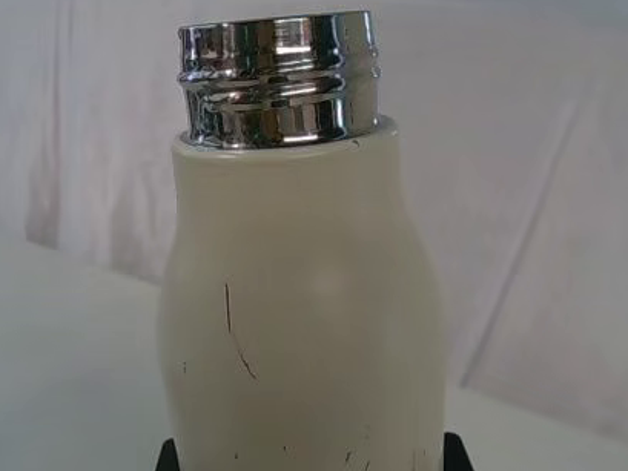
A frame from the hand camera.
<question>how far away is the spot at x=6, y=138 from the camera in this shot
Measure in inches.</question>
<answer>29.1 in</answer>
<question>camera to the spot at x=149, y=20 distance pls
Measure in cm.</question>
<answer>62.6 cm</answer>
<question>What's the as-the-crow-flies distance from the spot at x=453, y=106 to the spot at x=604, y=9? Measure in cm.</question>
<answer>27.9 cm</answer>
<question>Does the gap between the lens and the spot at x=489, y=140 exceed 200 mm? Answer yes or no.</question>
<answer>yes</answer>
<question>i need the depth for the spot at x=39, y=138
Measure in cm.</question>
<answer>72.0 cm</answer>
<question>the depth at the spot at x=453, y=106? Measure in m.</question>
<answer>0.521 m</answer>
